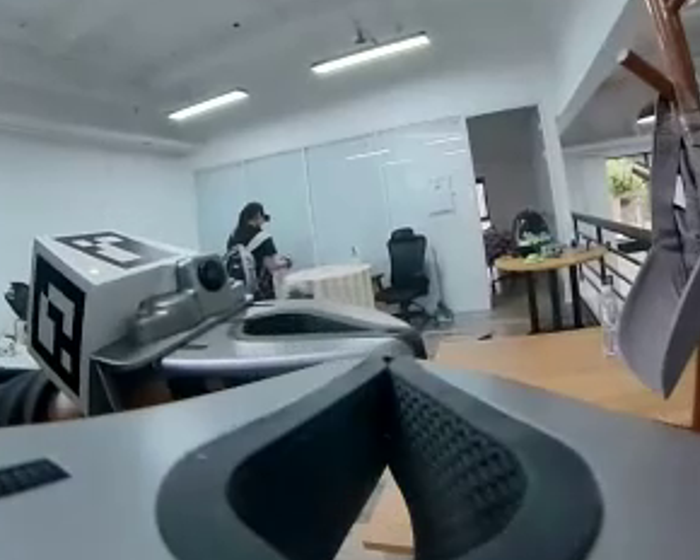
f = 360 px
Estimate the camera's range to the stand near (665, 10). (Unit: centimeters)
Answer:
around 23.2 centimeters
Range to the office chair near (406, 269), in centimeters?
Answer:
around 409.1 centimeters
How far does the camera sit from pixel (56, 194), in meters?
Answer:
around 3.863 meters
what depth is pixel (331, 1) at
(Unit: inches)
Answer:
around 122.3 inches
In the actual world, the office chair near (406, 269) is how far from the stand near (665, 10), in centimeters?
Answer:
around 387.4 centimeters
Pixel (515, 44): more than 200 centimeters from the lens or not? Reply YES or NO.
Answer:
YES
